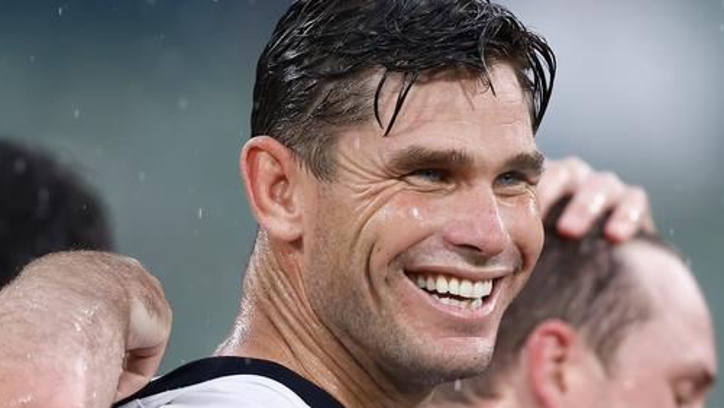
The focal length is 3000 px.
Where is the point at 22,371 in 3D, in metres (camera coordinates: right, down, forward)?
(-0.48, 0.24, 4.27)

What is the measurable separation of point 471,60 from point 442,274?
1.23 feet

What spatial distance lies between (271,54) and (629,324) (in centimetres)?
313

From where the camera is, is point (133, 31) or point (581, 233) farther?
point (133, 31)

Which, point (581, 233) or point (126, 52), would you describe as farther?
point (126, 52)

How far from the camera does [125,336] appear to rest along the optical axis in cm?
501

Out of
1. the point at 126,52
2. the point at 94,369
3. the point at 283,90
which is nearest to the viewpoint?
the point at 94,369

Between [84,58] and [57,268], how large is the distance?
38.3ft

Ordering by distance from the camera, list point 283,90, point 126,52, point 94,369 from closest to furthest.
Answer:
1. point 94,369
2. point 283,90
3. point 126,52

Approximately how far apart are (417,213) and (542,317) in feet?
11.1

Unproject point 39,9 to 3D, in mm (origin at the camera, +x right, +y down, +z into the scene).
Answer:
(-1792, -1083, 16696)

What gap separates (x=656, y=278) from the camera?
8379 millimetres

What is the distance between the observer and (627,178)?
58.7 ft

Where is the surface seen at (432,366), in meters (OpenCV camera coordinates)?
(0.12, 0.28, 5.08)

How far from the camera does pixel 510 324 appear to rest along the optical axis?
8.44 meters

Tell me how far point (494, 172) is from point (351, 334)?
37cm

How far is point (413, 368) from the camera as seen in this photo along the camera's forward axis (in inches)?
201

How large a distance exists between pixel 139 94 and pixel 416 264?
12.0 m

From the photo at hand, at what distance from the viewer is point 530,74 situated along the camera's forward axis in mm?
5564

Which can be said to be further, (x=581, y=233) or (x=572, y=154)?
(x=572, y=154)

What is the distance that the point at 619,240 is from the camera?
27.3ft

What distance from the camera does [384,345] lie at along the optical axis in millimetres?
5087

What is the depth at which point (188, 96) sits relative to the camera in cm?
1694
